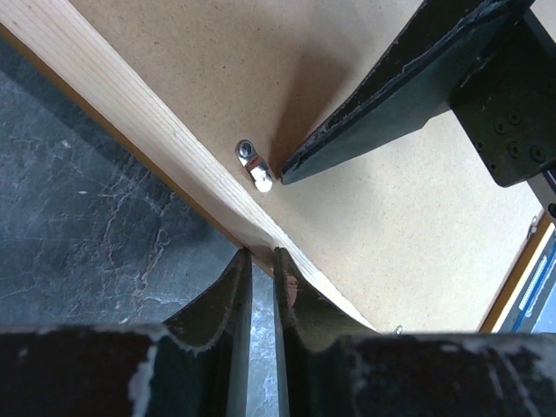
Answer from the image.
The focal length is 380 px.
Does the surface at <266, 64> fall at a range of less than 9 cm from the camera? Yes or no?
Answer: no
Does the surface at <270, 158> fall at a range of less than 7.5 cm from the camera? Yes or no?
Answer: no
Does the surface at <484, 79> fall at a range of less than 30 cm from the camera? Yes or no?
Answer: yes
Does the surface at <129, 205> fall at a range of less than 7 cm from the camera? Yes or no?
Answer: no
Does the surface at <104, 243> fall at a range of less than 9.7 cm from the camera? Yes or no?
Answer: no
